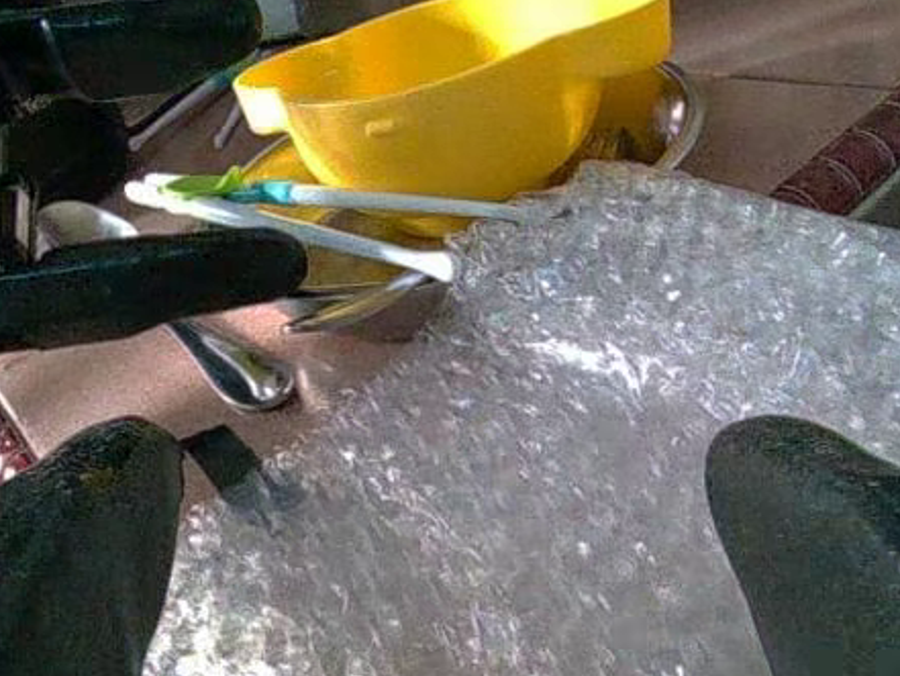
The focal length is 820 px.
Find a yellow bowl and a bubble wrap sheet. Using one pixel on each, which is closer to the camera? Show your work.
Yellow bowl: at (456, 94), depth ≈ 22.4 cm
Bubble wrap sheet: at (456, 670), depth ≈ 12.3 cm
Depths: 12.3 < 22.4
Closer to the camera: bubble wrap sheet
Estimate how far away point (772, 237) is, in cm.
15.6
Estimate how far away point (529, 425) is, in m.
0.152
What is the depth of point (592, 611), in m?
0.119
